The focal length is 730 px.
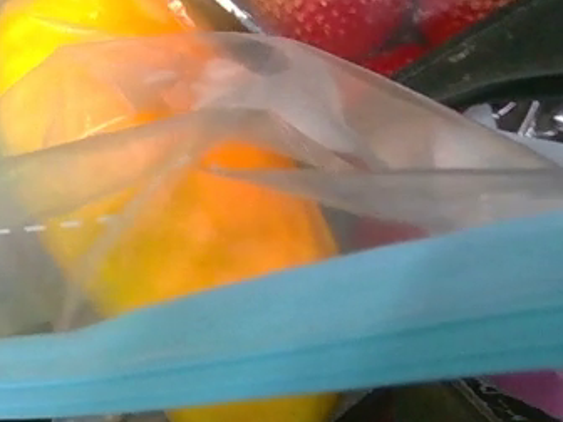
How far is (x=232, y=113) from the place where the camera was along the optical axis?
0.444 feet

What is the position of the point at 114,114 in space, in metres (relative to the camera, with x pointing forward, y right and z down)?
(0.143, -0.033, -0.019)

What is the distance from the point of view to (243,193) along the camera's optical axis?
0.128 metres

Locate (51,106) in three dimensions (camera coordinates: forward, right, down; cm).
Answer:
(15.0, -4.8, -2.2)

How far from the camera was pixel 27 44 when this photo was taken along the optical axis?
15.5 cm

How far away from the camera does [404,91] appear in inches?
5.19

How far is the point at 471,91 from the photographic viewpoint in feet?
0.422

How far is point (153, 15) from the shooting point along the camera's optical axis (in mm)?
156

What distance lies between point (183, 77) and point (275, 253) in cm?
4.3

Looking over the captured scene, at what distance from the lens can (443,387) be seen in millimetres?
109

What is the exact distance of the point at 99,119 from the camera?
0.144 m

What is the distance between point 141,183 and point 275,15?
4.9 centimetres

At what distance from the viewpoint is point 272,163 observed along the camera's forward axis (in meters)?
0.132

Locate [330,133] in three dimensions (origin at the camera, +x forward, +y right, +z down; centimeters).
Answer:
(13.3, 0.9, -1.4)
